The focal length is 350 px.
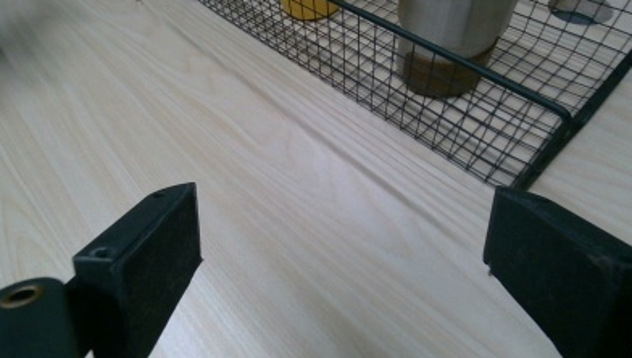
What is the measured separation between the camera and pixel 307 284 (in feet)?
0.65

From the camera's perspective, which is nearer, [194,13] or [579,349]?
[579,349]

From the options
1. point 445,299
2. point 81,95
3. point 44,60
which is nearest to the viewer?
point 445,299

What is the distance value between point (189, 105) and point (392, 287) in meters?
0.21

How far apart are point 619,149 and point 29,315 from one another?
0.983 feet

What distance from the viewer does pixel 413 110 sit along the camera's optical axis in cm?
25.9

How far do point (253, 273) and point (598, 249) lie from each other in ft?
0.56

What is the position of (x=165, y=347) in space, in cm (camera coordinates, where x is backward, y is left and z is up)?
(-18.7, 8.1, -9.1)

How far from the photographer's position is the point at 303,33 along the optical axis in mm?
321

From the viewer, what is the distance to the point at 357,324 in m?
0.18

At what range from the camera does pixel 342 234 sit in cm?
21.2

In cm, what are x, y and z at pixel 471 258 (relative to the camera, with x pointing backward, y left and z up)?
(-19.8, -8.7, -4.5)

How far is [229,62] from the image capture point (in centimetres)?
30.8

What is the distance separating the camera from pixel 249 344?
0.605 ft

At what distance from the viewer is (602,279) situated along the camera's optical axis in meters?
0.06

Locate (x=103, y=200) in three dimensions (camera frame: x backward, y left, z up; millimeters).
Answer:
(-240, 148, -15)

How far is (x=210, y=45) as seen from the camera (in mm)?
323

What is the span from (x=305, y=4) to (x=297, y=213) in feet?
0.66

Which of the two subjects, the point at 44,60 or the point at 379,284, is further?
the point at 44,60

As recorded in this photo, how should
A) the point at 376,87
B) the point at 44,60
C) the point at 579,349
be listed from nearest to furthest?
the point at 579,349
the point at 376,87
the point at 44,60

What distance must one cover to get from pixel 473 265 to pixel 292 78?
0.19 m

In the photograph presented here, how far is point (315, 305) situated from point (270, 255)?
0.04 m

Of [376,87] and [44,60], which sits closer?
[376,87]
